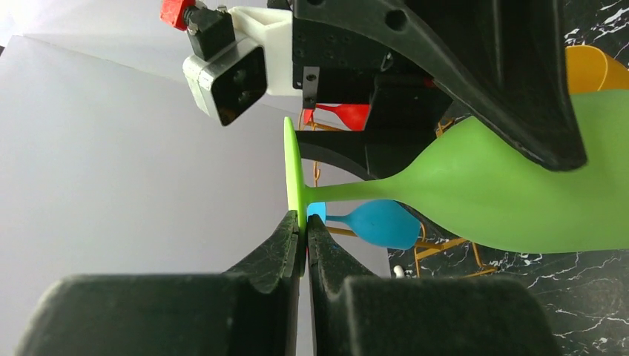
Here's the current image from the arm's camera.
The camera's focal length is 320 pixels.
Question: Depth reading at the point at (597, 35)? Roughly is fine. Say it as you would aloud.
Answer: forty-eight centimetres

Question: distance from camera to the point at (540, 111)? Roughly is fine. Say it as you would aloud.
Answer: eleven centimetres

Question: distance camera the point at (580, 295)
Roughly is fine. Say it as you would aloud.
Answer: forty-four centimetres

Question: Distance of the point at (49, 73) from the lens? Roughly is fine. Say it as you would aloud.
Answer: seventy-three centimetres

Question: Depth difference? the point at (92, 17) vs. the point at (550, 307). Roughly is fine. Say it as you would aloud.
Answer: twenty-five centimetres

